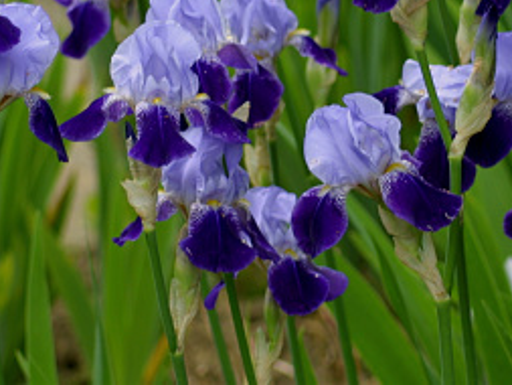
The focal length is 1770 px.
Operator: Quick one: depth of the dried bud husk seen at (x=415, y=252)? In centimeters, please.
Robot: 98.1
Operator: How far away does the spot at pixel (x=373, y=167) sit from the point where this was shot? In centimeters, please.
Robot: 98.1
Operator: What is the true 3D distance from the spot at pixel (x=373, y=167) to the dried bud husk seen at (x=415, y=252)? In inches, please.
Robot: 2.1
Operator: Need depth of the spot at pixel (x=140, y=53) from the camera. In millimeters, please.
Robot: 1000
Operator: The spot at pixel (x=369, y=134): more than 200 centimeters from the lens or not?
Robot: No.
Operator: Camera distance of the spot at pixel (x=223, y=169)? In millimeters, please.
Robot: 1026
